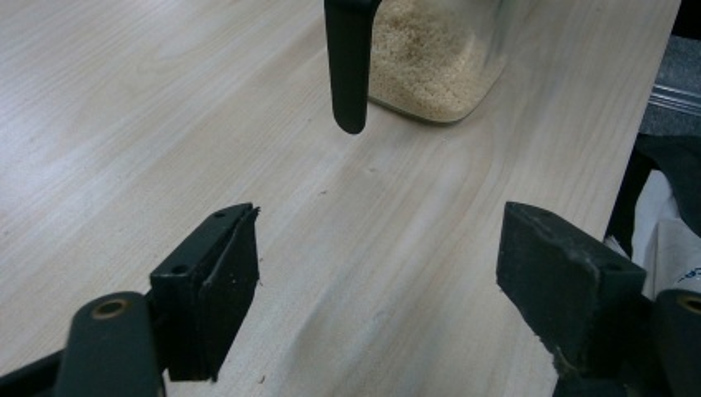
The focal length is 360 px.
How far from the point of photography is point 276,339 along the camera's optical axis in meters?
0.128

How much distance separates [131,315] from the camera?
0.207 feet

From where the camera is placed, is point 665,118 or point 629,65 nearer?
point 629,65

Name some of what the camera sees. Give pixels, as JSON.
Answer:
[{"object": "jar", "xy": [438, 57]}]

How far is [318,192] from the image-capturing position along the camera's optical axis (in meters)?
0.161

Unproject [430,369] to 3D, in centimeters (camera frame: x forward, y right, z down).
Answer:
(11.9, 2.7, 5.7)

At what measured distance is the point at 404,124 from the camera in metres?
0.179

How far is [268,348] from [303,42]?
0.588 feet

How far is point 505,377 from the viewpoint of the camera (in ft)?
0.380

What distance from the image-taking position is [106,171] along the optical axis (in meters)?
0.178

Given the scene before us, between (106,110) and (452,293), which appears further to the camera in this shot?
(106,110)

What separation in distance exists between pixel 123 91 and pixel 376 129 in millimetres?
154

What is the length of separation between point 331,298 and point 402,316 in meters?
0.027

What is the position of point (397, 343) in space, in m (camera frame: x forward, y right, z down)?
(0.124, 0.016, 0.050)

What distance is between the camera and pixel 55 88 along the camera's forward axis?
0.717 feet

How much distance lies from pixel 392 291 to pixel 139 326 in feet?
0.298

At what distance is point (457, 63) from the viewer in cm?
18.1

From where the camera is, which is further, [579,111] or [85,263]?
[579,111]
